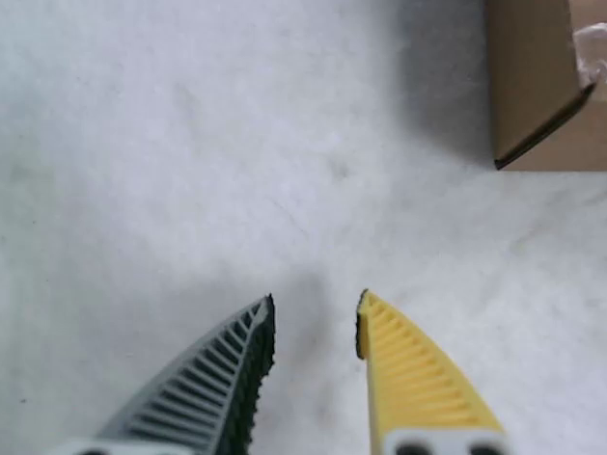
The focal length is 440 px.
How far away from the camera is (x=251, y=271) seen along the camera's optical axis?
0.511ft

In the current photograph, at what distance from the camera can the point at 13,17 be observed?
0.527 ft

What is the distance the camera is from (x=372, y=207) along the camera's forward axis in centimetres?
15.6

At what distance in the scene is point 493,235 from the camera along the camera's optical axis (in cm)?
15.4

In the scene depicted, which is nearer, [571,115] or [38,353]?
[571,115]

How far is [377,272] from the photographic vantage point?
154 millimetres

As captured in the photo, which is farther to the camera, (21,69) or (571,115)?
(21,69)

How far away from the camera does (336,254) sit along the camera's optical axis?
0.155m

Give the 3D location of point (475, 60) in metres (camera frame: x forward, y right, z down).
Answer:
(0.162, 0.063, -0.061)

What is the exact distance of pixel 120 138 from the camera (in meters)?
0.159

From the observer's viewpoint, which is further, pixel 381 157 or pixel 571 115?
pixel 381 157

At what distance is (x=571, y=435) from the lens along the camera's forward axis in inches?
5.90

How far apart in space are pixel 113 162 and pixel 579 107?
0.472ft

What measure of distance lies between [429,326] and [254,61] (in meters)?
0.113

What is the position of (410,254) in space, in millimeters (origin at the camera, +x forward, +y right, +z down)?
(154, 37, 10)

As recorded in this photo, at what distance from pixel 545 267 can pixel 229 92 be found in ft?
0.417

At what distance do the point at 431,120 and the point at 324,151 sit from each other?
0.040 m

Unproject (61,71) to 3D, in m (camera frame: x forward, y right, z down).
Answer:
(0.160, -0.089, -0.057)

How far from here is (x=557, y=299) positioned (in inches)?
5.99

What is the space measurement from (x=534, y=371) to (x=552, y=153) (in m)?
0.073
